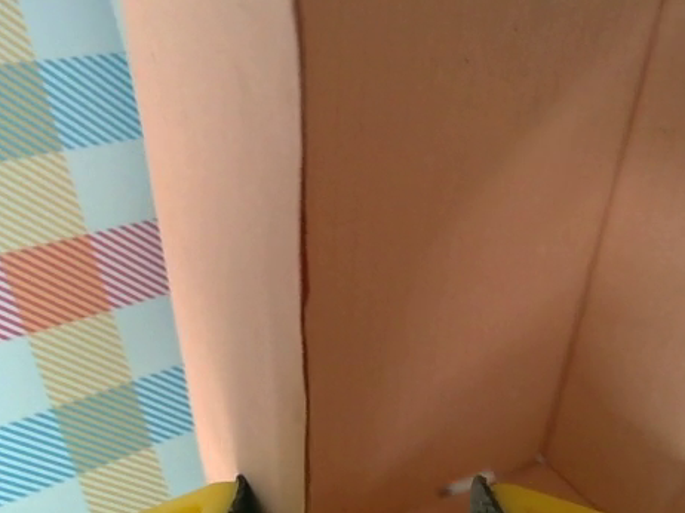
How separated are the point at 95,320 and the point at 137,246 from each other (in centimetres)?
9.3

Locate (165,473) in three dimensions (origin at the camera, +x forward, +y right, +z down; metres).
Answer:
(0.698, -0.216, 0.265)

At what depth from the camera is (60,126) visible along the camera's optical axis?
60.4 centimetres

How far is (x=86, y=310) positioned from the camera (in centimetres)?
63.4

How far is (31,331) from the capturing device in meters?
0.611

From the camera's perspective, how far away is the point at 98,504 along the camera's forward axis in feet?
2.178

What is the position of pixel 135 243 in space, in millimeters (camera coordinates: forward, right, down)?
(651, -228, -13)

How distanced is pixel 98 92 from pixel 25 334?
263 mm

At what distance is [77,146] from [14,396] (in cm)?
27.1

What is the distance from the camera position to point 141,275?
2.156ft

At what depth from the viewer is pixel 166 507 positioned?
79 millimetres

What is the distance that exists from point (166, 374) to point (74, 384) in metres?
0.099

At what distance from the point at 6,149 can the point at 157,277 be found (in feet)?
0.640

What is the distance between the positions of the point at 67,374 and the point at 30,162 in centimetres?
22.6

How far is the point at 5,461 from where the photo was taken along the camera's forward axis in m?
0.612

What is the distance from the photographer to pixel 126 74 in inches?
24.76

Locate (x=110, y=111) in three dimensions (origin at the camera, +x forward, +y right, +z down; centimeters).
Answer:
(62.5, -24.3, -15.1)

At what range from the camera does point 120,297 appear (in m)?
0.649
